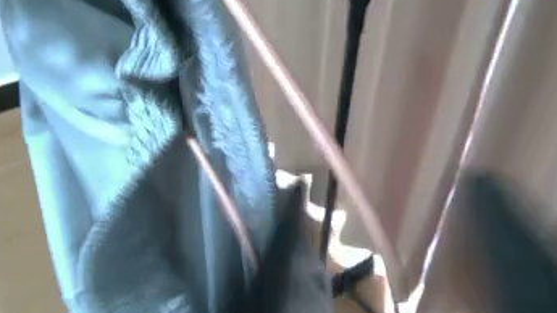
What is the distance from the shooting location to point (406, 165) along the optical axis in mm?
1025

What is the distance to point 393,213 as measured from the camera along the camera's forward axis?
114.3 cm

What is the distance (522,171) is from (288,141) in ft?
2.247

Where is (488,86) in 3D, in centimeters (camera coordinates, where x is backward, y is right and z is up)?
(-80.5, 33.0, 11.2)

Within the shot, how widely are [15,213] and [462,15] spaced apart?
1.207 metres

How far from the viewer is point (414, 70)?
892 millimetres

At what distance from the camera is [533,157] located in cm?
79.4

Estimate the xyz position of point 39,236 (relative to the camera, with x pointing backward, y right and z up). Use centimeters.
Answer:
(-138.8, -58.6, -20.2)

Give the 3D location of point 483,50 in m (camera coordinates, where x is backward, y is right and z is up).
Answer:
(-0.787, 0.314, 0.163)

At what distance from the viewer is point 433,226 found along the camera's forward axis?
42.25 inches

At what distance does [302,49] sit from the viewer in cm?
111.3

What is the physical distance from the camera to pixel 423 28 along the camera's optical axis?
32.64 inches

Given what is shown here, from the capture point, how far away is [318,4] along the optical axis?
100.1 centimetres

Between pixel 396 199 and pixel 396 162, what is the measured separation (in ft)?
0.331

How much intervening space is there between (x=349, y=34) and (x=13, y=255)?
0.962 metres

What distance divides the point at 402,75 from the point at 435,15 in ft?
0.469

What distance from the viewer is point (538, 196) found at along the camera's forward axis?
82.0 centimetres

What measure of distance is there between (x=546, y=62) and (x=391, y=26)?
293 millimetres
